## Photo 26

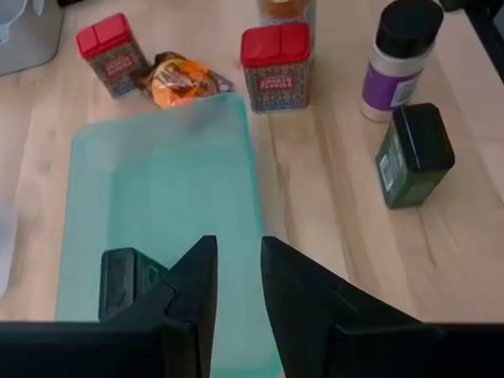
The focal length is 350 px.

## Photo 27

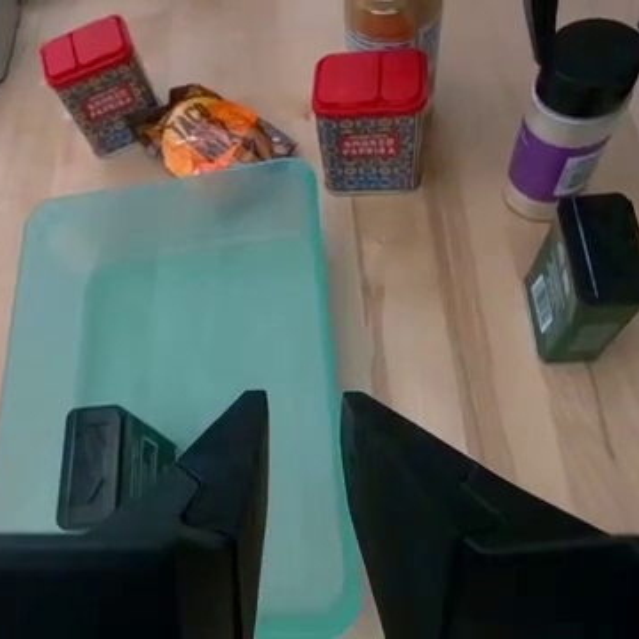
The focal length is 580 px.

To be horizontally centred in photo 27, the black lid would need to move left.
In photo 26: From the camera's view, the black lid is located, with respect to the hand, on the right.
